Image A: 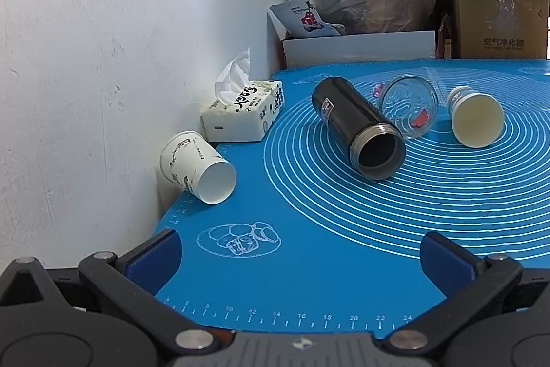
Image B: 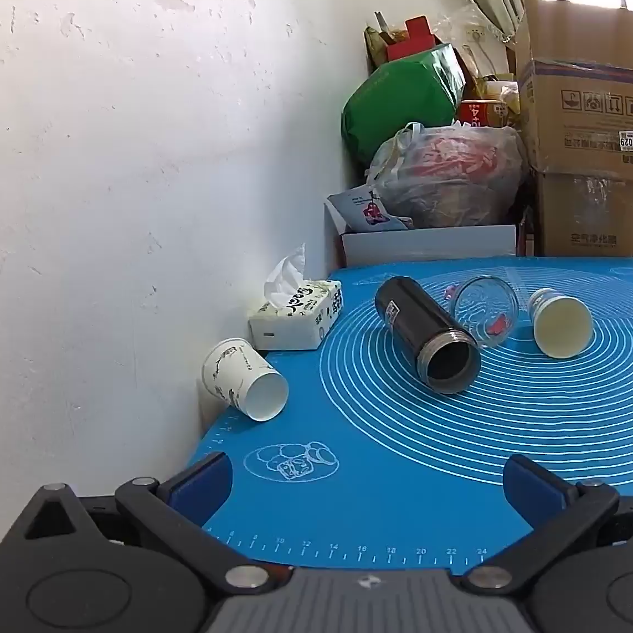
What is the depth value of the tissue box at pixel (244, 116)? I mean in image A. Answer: 48.4 centimeters
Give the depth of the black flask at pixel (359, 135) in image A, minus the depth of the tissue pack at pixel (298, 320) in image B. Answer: -12.0 centimeters
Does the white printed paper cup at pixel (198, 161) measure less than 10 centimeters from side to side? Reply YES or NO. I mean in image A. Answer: YES
